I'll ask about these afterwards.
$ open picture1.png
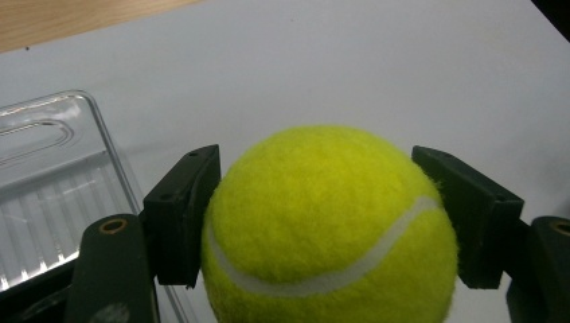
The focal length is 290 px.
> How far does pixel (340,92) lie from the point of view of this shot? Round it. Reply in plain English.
Somewhere near 0.29 meters.
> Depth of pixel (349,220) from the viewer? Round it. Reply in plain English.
Depth: 0.06 meters.
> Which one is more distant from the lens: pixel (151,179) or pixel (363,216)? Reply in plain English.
Probably pixel (151,179).
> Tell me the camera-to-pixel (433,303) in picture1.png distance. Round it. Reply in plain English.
About 0.06 meters from the camera.
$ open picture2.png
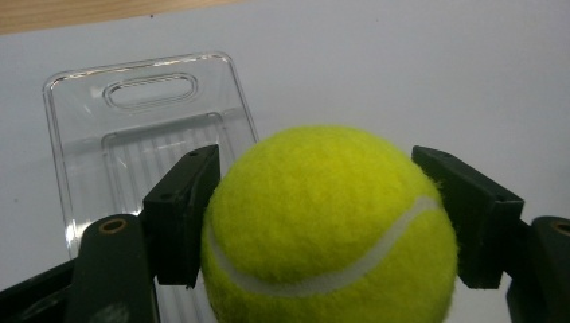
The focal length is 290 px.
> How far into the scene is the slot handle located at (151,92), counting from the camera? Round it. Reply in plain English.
Looks like 0.24 meters.
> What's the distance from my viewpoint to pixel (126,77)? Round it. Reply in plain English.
The depth is 0.17 meters.
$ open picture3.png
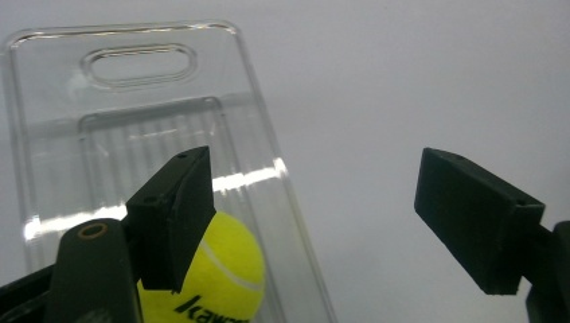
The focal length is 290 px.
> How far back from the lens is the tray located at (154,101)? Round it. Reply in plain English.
Maybe 0.21 meters.
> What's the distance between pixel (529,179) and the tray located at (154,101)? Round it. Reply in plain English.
About 0.35 meters apart.
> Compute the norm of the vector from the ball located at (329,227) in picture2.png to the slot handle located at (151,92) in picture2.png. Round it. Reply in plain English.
My estimate is 0.23 meters.
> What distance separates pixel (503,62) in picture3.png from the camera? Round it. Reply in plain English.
About 0.32 meters.
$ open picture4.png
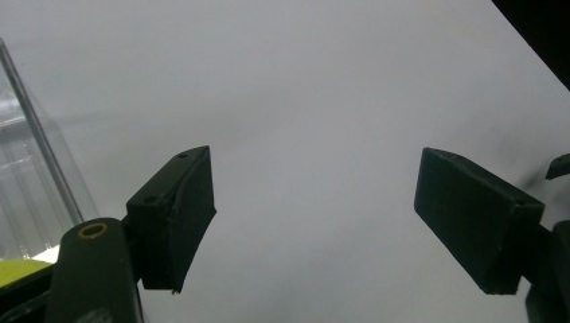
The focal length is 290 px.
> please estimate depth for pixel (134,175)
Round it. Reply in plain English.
Close to 0.19 meters.
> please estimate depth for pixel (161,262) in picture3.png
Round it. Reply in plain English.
Looks like 0.07 meters.
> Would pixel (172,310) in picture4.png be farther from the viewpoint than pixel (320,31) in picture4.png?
no
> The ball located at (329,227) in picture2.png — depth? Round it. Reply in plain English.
About 0.06 meters from the camera.
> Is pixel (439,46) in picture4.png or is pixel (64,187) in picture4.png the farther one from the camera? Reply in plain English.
Pixel (439,46) in picture4.png, by depth.
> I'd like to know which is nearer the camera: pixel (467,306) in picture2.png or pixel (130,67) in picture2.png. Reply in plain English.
It looks like pixel (130,67) in picture2.png is nearer.
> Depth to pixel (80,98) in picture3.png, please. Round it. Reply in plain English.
0.19 meters, roughly.
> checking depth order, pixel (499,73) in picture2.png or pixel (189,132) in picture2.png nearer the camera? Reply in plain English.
Pixel (189,132) in picture2.png.
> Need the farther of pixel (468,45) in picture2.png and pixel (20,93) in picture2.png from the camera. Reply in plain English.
Probably pixel (468,45) in picture2.png.
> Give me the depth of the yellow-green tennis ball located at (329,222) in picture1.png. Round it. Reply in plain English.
Somewhere near 0.06 meters.
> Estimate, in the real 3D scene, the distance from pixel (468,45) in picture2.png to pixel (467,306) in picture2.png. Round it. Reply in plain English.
Straight line: 0.28 meters.
